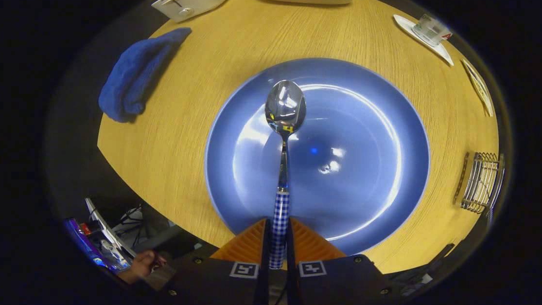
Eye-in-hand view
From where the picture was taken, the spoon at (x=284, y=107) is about 13.0 centimeters away.
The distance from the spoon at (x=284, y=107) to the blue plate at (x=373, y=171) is 10.7 centimeters.
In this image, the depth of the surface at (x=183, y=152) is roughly 17.1 centimeters.
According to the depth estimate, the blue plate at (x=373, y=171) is 12.8 centimeters from the camera.
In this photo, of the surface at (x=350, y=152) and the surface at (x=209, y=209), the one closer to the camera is the surface at (x=350, y=152).
